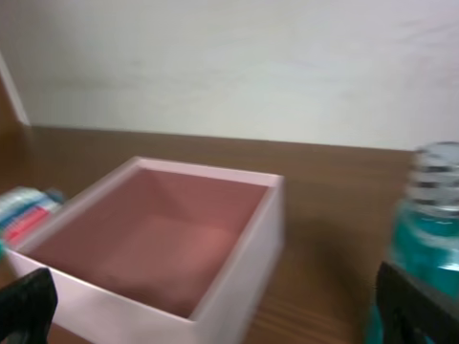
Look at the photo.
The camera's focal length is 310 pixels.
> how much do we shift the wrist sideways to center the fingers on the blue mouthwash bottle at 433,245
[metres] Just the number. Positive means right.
0.117
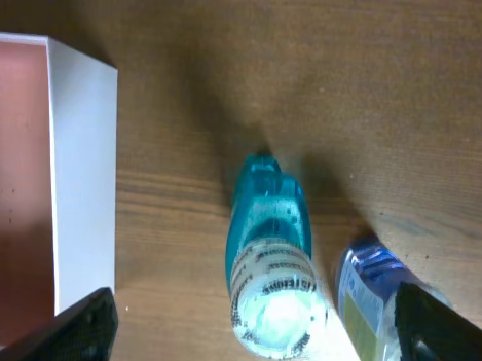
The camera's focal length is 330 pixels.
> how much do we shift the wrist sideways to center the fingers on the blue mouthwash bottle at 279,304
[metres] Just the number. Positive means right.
0.011
